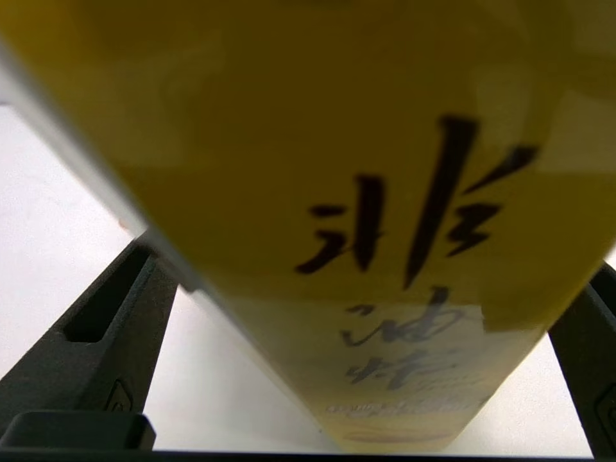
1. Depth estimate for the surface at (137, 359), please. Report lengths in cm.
Around 8.3 cm.
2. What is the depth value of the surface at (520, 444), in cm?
About 16.5 cm.
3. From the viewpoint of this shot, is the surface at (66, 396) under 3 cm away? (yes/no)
no
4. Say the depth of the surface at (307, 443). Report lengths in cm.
Its depth is about 18.0 cm.
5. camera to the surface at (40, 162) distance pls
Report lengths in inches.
Somewhere near 12.4 in.
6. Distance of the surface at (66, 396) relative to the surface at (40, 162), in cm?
Around 31.2 cm.
